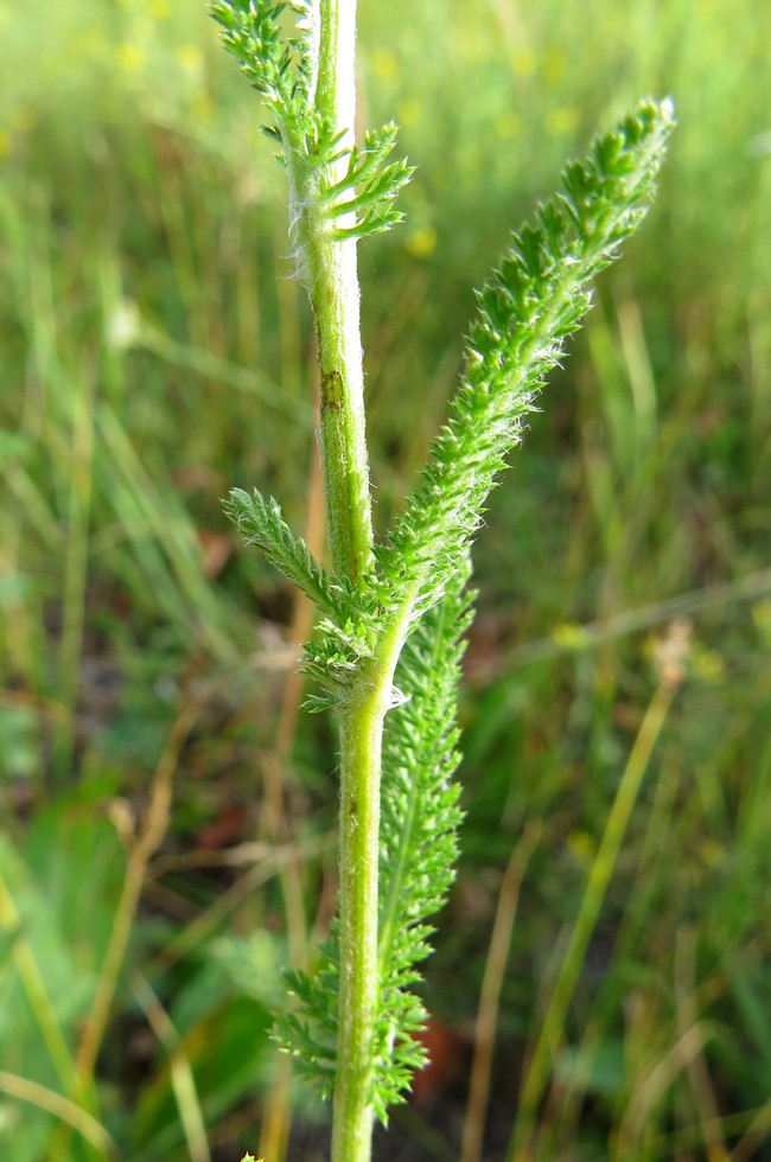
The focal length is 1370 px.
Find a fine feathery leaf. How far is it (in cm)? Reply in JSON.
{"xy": [401, 867], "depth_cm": 10.8}
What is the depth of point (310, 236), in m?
0.087
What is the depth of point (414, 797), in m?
0.108
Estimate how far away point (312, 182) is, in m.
0.086
